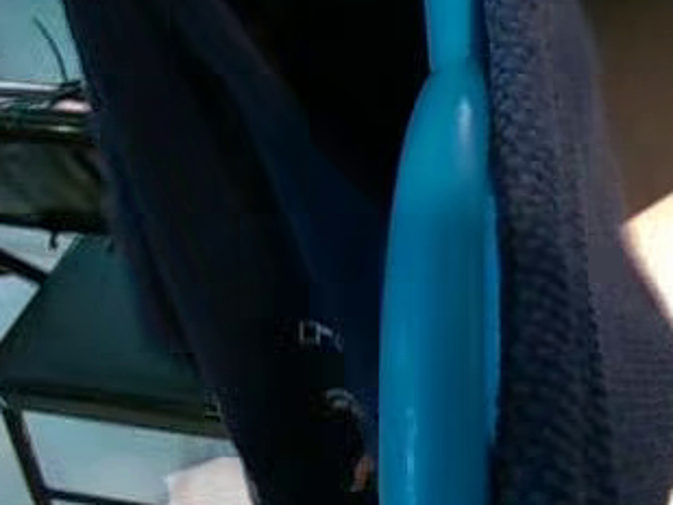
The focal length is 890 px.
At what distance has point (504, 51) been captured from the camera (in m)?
0.077

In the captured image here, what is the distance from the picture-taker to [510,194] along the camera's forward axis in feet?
0.229

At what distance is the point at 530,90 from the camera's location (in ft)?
0.244

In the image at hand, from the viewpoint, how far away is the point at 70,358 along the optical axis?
2.901ft

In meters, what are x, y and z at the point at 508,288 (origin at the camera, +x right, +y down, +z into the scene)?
(0.014, 0.003, 0.067)

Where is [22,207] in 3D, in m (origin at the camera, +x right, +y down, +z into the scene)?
(-0.247, -0.033, 0.734)

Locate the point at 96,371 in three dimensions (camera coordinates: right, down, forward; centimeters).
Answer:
(-22.7, 11.6, 86.3)

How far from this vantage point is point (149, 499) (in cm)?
114.6

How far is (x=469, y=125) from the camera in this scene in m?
0.073

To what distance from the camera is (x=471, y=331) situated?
66mm

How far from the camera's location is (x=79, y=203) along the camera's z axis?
0.708m

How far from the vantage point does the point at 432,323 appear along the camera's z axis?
2.61 inches
